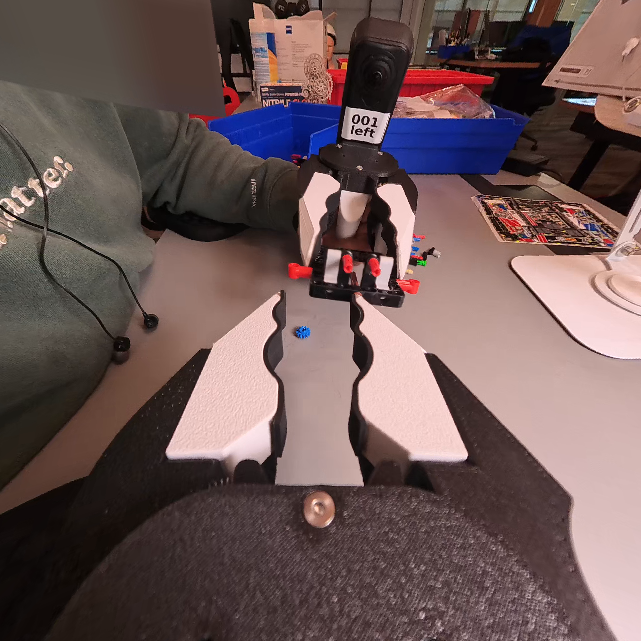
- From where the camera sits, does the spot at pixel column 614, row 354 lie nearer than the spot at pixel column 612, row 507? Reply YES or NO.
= NO
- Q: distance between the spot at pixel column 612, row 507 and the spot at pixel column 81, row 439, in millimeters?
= 358
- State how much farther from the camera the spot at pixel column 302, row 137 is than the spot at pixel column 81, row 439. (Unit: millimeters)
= 481
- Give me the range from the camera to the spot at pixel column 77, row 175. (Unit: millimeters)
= 218
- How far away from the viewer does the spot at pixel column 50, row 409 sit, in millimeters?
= 191
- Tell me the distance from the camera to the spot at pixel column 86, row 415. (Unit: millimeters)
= 207
